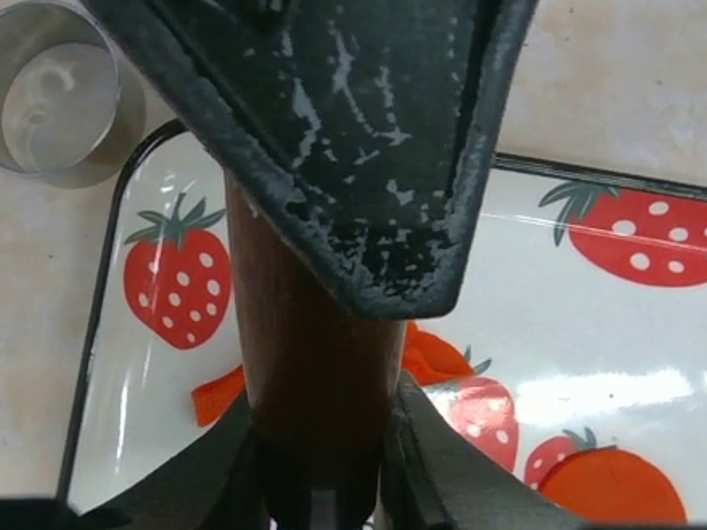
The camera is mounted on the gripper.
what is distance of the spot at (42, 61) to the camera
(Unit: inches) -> It's roughly 12.1 in from the lens.
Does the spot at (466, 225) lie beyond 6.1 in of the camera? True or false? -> false
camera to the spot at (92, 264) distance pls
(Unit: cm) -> It's 29.9 cm away.
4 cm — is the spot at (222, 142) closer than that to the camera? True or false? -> false
